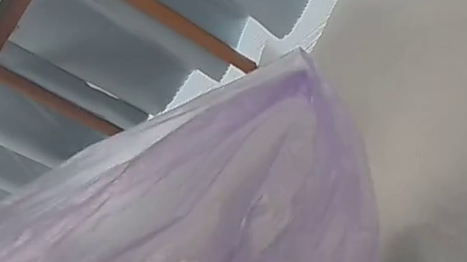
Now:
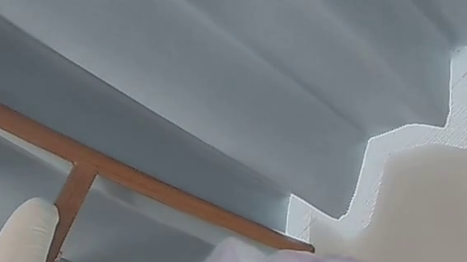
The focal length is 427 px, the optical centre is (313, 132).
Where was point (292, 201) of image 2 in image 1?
[248, 22]
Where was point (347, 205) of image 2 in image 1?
[292, 26]
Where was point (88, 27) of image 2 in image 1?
out of view
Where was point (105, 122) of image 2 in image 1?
out of view
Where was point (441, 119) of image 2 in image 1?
out of view
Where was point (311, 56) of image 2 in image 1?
out of view
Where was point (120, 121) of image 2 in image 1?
out of view
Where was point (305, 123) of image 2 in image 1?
out of view
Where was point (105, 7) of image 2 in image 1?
out of view
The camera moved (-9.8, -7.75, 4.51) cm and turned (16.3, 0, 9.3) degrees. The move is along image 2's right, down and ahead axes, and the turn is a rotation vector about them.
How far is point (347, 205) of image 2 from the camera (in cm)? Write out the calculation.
In image 1: (292, 26)
Lens distortion: small
Without the rotation = (292, 26) rotated by (-16.3, 0, -9.3) degrees = (286, 154)
Disparity in x = 286 - 347 = -61 px
Pixels from centre = 286 - 313 = -27 px
Depth = (focal length * move right - pixels from centre * move ahead) / disparity = (427 * (-9.8) - (-27) * 4.51) / (-61) = (-4184.6 - (-121.77)) / (-61) = -4062.83 / (-61) = 66.6 cm
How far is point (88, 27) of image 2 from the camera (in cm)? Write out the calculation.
In image 1: out of view, so can't triangulate
Depth: about 43.9 cm
